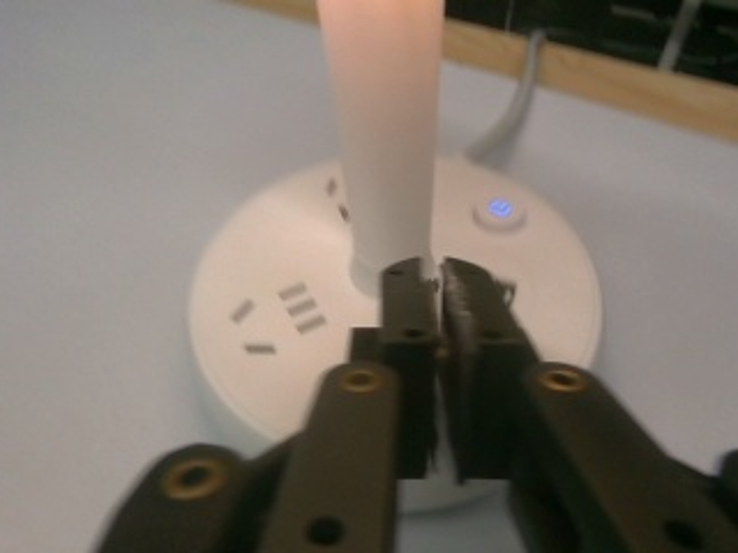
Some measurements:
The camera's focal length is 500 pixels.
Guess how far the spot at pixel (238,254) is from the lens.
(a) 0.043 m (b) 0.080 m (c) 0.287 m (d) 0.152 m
d
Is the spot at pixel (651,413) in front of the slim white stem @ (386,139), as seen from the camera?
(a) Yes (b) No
b
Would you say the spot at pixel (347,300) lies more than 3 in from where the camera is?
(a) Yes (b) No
a
